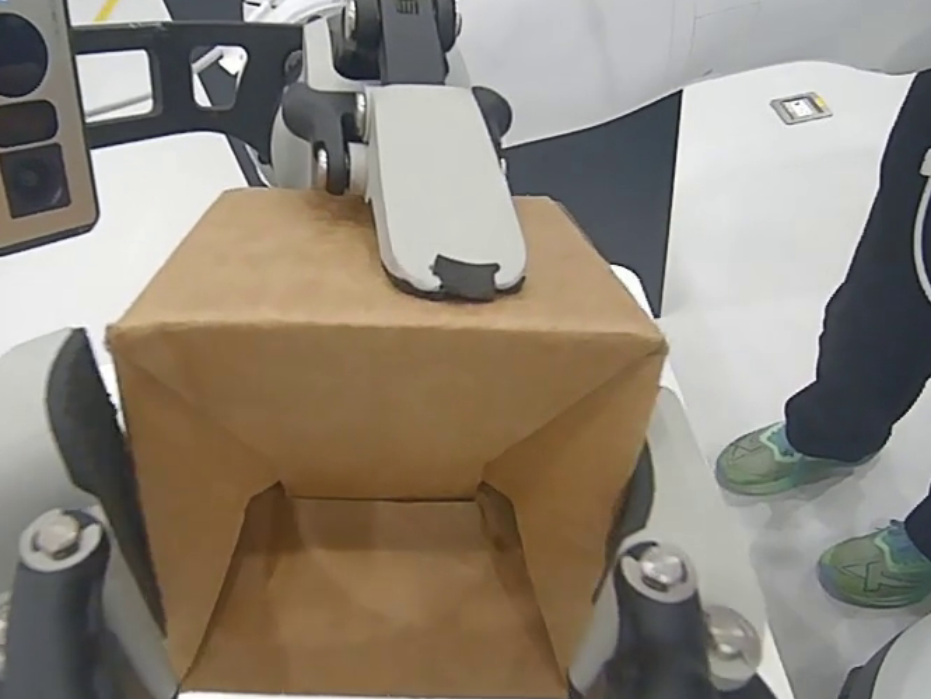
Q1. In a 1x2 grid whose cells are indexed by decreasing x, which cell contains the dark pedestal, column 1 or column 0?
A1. Column 0.

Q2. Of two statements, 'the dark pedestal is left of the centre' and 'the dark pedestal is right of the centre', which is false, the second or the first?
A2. The first.

